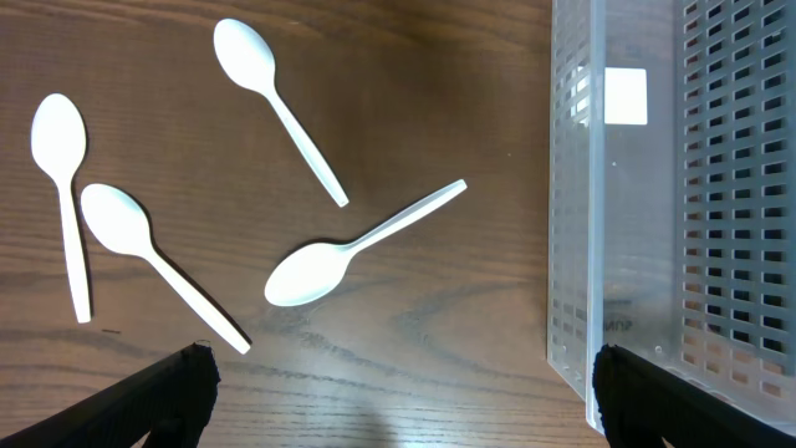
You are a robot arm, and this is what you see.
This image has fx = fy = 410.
**Question:** Tell me whether the white container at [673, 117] or the white spoon at [115, 215] is closer to the end effector's fingertips. Return JSON.
**Answer:** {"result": "white spoon"}

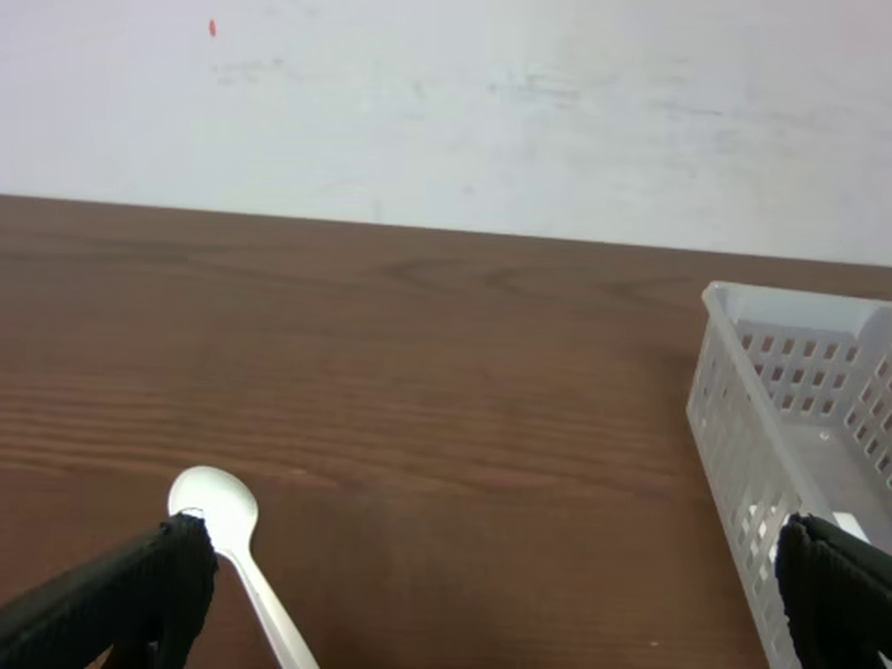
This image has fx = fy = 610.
**Question:** Tell me whether the white basket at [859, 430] or the spoon is closer to the end effector's fingertips. Return JSON.
**Answer:** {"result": "spoon"}

